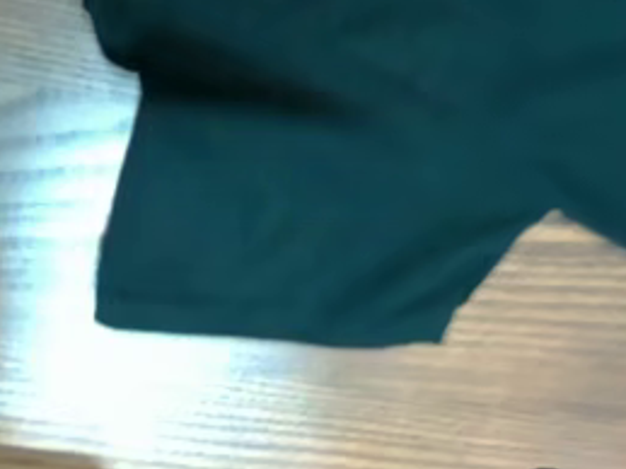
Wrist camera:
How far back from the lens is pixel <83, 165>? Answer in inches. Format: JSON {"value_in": 11.2}
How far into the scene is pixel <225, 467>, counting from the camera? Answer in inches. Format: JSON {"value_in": 15.3}
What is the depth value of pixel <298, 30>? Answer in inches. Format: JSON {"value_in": 10.6}
